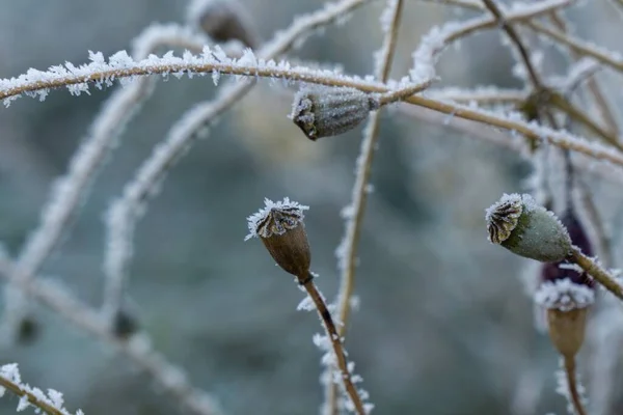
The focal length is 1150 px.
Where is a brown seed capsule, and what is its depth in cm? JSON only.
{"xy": [330, 110], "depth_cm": 20.6}
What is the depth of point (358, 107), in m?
0.21
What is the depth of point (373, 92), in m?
0.22
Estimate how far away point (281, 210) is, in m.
0.20
